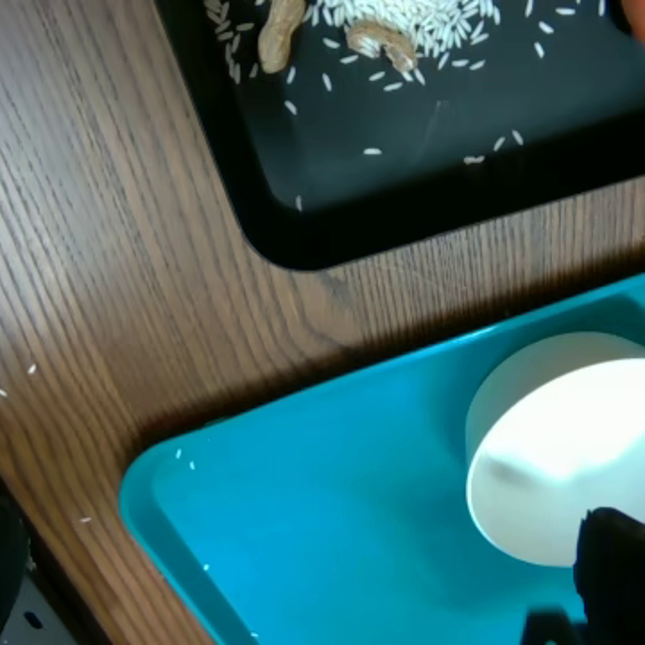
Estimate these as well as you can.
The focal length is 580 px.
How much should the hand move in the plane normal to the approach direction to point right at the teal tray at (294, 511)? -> 0.4 cm left, then 16.7 cm down
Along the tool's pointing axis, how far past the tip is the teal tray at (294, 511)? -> ~17.8 cm
